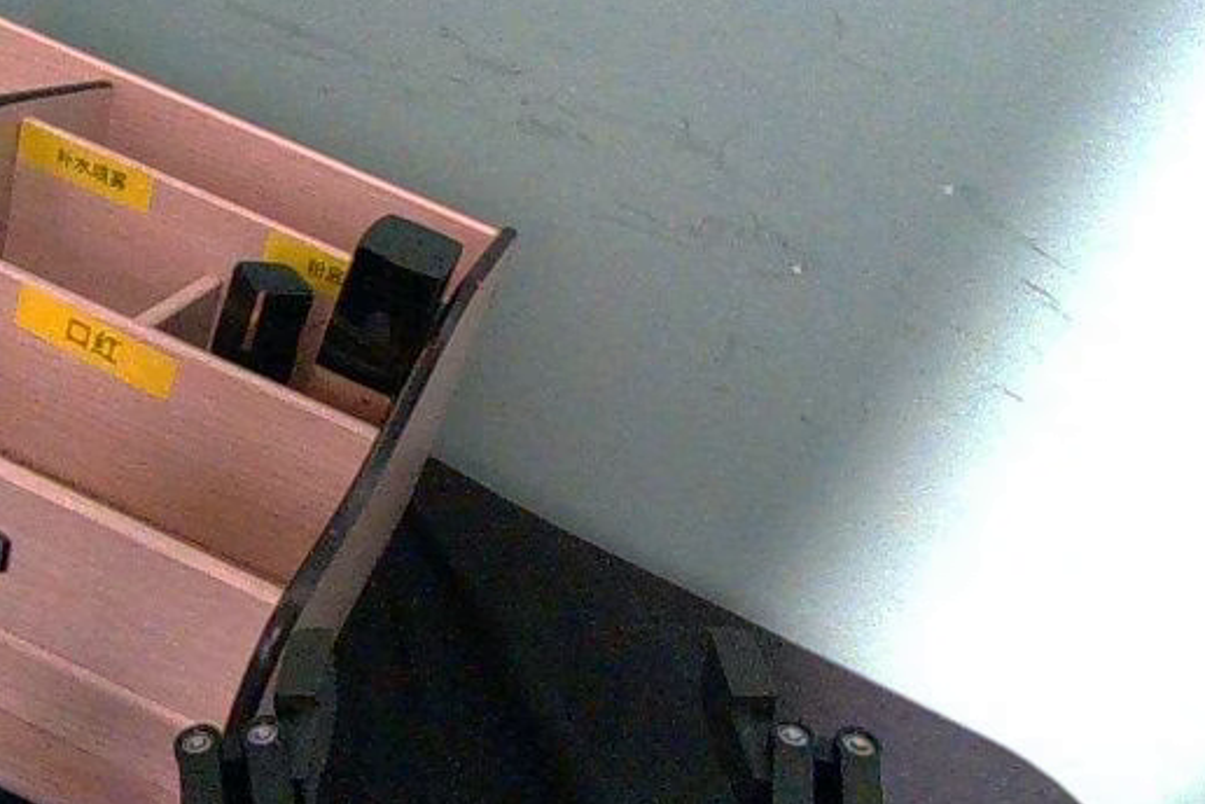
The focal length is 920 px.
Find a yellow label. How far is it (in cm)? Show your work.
Pixel: (45, 316)
Opposite edges: (18, 302), (174, 383)
Span in pixels = √((174 − 18)² + (383 − 302)²) = 176 px
Physical span ≈ 5.0 cm
Distance = focal length × physical span / span in pixels = 920 × 5.0 / 176 = 26.1 cm
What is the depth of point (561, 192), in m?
0.396
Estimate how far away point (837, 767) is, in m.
0.133
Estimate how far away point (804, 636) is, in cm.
43.1
